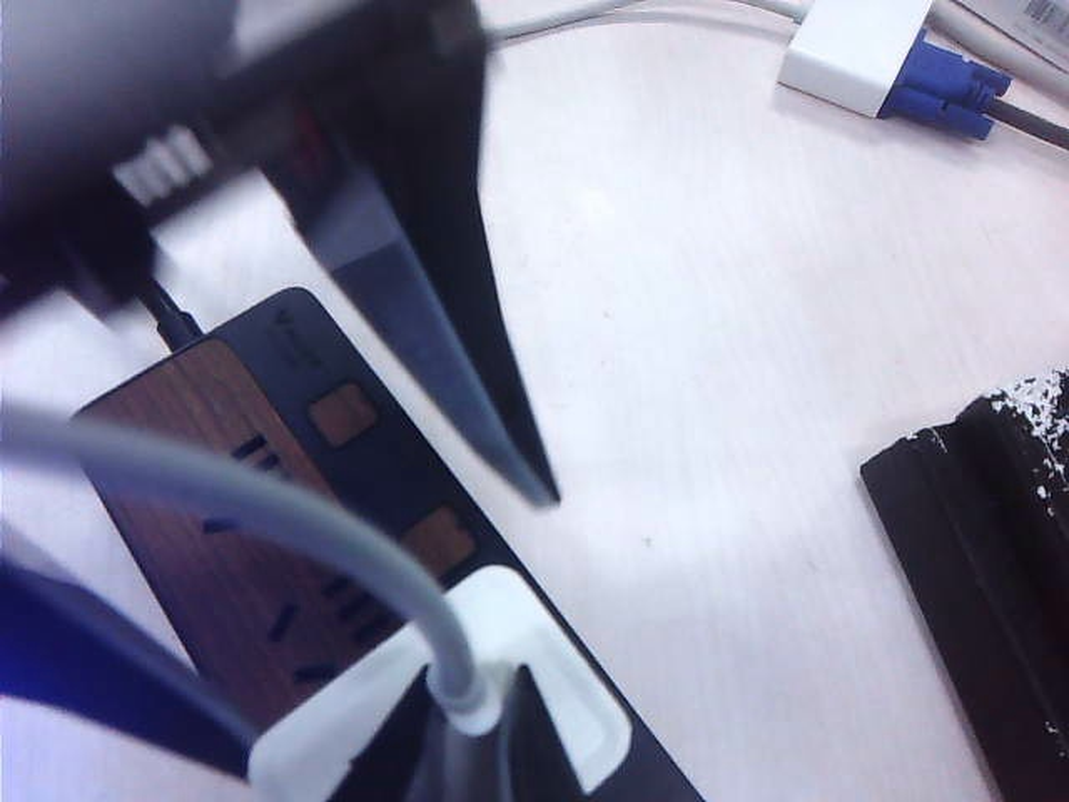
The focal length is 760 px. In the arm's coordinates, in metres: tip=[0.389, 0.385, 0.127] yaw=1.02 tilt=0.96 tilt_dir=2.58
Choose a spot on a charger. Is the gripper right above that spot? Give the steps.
Charger: at (503, 685)
Where the gripper would land: (473, 694)
Offset right in the picture ≈ 0.003 m
Offset up in the picture ≈ 0.001 m
Picture right, in the arm's axes = (cos(yaw), sin(yaw)) = (cos(1.02), sin(1.02)) = (0.523, 0.852)
Picture up, in the arm's axes = (-sin(yaw), cos(yaw)) = (-0.852, 0.523)
Move = offset right * picture right + offset up * picture up = 0.003 * (0.523, 0.852) + 0.001 * (-0.852, 0.523) = (0.001, 0.003) m
Target = tip + move = (0.389, 0.385) + (0.001, 0.003) = (0.390, 0.388) m
Distance to move = sqrt(0.001^2 + 0.003^2) = 0.003 m
Lined up (within 0.02 m)? 0.003 < 0.02, so yes
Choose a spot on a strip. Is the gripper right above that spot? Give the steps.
Strip: at (251, 575)
Where the gripper would land: (473, 694)
Offset right in the picture ≈ -0.055 m
Offset up in the picture ≈ 0.025 m
Picture right, in the arm's axes = (cos(yaw), sin(yaw)) = (cos(1.02), sin(1.02)) = (0.523, 0.852)
Picture up, in the arm's axes = (-sin(yaw), cos(yaw)) = (-0.852, 0.523)
Move = offset right * picture right + offset up * picture up = -0.055 * (0.523, 0.852) + 0.025 * (-0.852, 0.523) = (-0.050, -0.034) m
Target = tip + move = (0.389, 0.385) + (-0.050, -0.034) = (0.339, 0.351) m
Distance to move = sqrt((-0.050)^2 + (-0.034)^2) = 0.060 m
Lined up (within 0.02 m)? 0.060 >= 0.02, so no
